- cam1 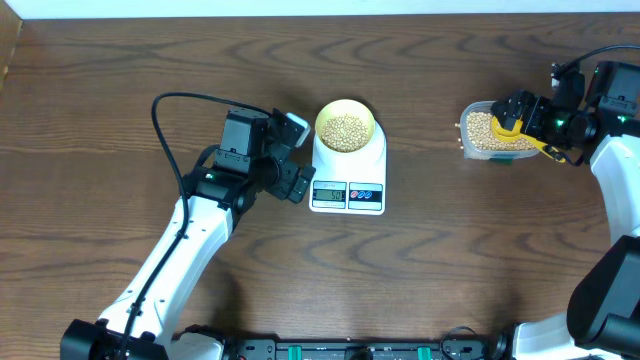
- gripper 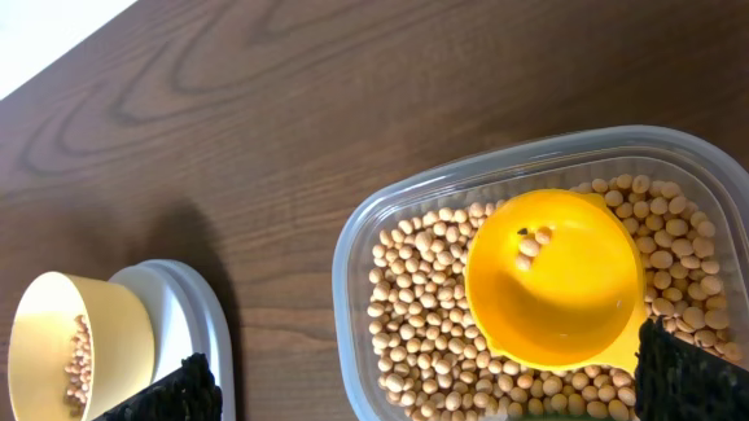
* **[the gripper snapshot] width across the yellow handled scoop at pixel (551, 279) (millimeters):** 65
